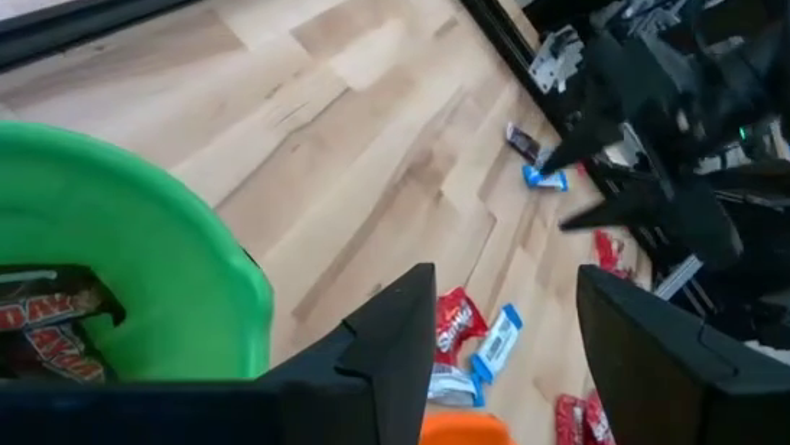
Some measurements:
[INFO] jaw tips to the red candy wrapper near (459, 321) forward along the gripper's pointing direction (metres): 0.286
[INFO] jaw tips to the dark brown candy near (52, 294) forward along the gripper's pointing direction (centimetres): 9.3
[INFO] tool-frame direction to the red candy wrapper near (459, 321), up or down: down
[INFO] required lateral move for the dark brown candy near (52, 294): left
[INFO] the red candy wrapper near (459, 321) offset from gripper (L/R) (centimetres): 1.7 to the left
